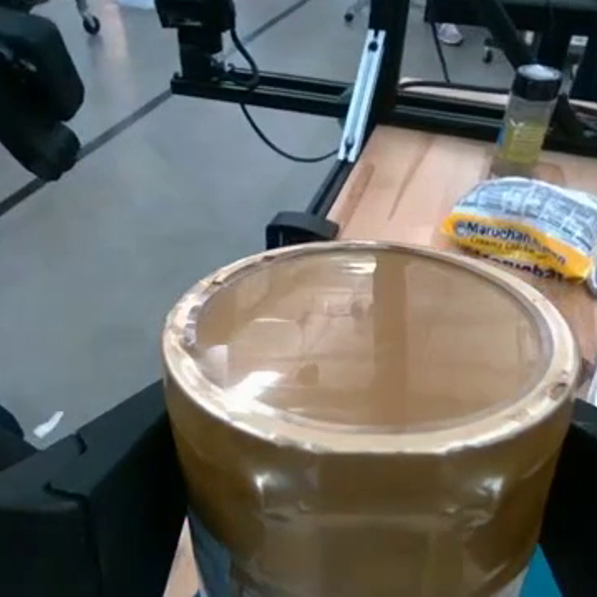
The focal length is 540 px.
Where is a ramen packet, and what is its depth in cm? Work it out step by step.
Position in the image: (538, 224)
Opposite edges: (523, 268), (544, 183)
Apparent span = sqrt((544 - 523)^2 + (268 - 183)^2) = 88 px
Real span ≈ 7.4 cm
Distance = focal length * real span / apparent span = 540 * 7.4 / 88 = 45.4 cm
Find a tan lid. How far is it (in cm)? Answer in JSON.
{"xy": [354, 347], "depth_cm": 9.1}
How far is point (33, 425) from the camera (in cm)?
130.2
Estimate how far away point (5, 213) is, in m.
2.002
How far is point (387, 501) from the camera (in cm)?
6.3
